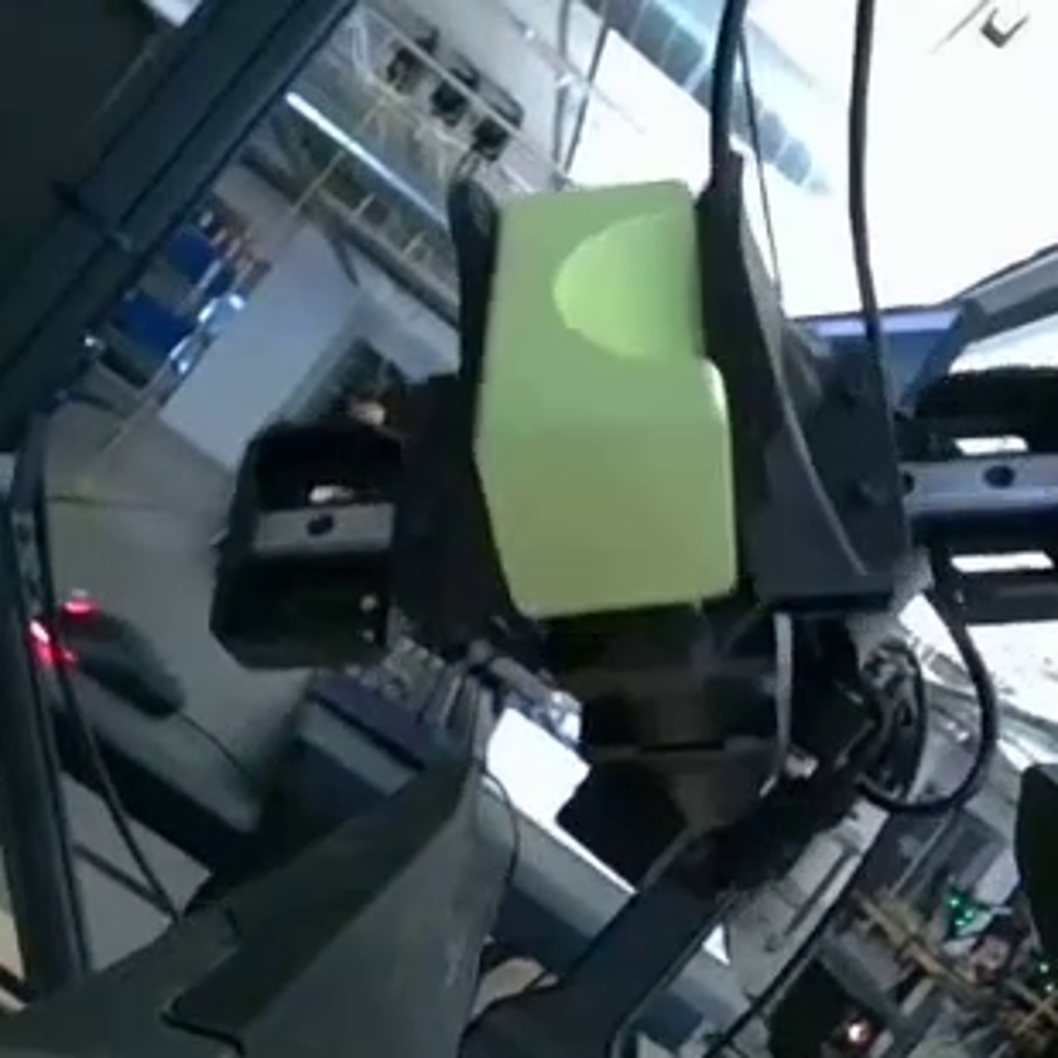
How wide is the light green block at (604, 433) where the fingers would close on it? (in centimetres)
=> 2.8cm
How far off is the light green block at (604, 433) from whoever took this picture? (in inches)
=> 5.1in
